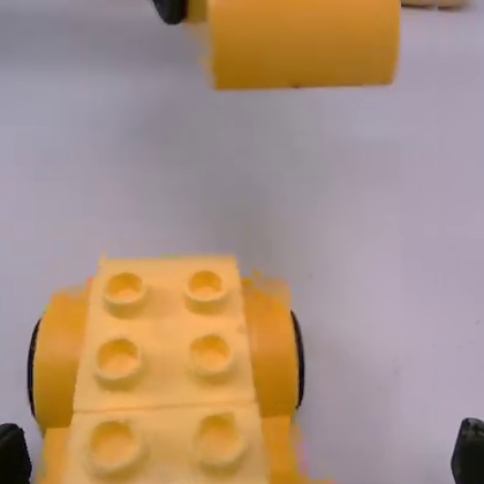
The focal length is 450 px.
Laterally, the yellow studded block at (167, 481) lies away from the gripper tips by 11 mm left.
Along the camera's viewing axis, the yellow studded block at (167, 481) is 69 mm out.
